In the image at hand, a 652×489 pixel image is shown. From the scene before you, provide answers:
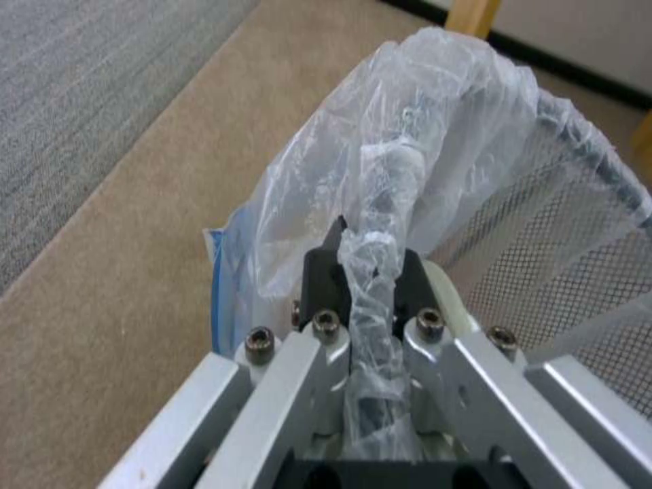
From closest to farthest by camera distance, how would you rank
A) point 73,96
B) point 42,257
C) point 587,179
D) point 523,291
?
1. point 587,179
2. point 523,291
3. point 42,257
4. point 73,96

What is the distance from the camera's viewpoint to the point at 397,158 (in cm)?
11.9

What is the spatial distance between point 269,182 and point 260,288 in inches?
1.45

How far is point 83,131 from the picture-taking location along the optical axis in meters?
0.574

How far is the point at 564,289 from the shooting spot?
0.203 metres

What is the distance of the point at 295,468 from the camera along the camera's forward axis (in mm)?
65

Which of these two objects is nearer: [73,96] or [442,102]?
[442,102]

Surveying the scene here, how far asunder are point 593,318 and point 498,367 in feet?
0.559

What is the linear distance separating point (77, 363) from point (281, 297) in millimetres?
373

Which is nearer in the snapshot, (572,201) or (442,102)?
(442,102)

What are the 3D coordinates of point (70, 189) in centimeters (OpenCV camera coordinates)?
(-40.0, -6.5, 50.8)

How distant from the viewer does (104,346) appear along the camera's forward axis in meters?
0.397

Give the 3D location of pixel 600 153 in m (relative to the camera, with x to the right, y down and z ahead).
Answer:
(0.145, -0.036, 0.174)

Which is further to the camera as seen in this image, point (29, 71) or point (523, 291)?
point (29, 71)

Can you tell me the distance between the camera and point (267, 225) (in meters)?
0.148

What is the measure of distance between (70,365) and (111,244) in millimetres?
141

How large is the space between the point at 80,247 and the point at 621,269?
580 mm

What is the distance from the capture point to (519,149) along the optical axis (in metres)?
0.171

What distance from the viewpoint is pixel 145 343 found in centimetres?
40.8

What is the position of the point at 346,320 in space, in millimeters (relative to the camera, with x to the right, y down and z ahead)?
(6, 17, 102)

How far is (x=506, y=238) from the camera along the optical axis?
20.7 cm

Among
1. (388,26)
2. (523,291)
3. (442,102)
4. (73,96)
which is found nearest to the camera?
(442,102)

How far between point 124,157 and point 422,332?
2.001ft
